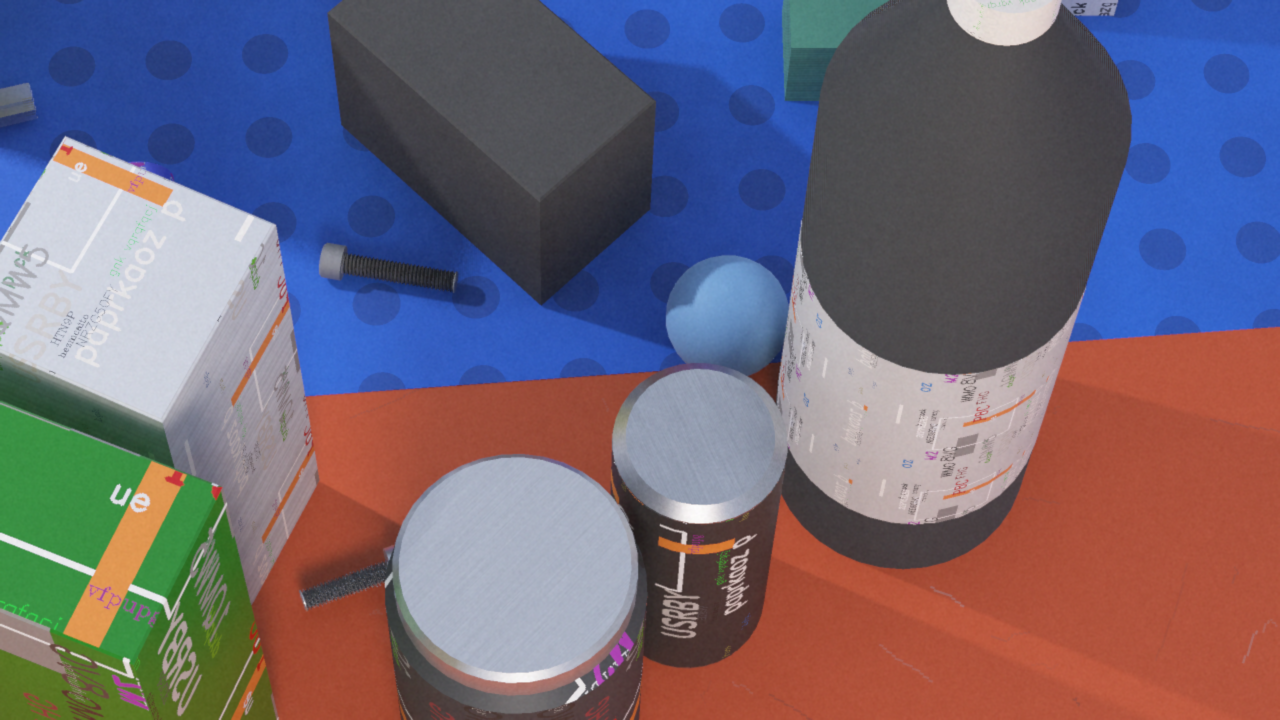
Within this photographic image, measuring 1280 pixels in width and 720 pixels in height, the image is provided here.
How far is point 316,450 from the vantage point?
110.6cm

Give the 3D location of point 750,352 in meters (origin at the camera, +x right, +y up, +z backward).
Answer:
(0.038, 0.003, -1.092)

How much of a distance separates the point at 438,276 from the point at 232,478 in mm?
156

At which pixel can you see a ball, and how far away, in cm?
(728, 314), 108.6 cm

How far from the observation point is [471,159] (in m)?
1.083

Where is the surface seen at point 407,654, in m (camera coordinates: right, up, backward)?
(-0.068, -0.086, -0.939)

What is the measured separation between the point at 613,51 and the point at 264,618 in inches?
9.90

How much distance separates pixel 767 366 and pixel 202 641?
272 mm

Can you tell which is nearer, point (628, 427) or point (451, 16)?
point (628, 427)

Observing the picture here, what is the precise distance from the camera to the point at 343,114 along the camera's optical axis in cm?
115.0

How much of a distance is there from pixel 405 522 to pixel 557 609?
0.052 meters

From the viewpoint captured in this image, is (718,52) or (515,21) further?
(718,52)

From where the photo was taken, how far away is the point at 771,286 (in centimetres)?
109.6

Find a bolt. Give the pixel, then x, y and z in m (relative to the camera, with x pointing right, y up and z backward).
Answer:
(382, 269), at (-0.090, 0.032, -1.126)

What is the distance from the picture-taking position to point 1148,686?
3.529 ft

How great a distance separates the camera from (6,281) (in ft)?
3.022

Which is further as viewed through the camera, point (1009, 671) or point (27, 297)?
point (1009, 671)

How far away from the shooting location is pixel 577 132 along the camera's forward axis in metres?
1.072

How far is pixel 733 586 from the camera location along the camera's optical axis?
3.321 feet
